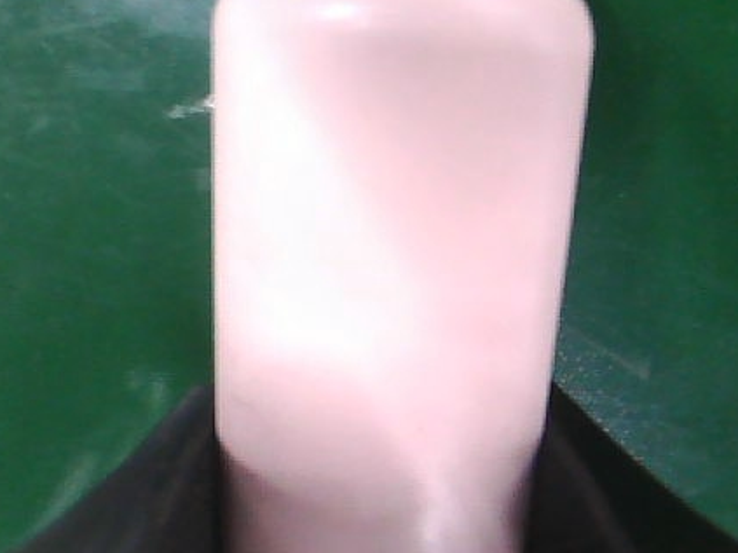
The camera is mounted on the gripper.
From the lens, the spot at pixel (x=37, y=30) is about 14cm away.
Looking through the camera, the spot at pixel (x=293, y=191) is about 9cm away.
The segment joining the spot at pixel (x=553, y=88) and the spot at pixel (x=280, y=485) has a length of 5cm.
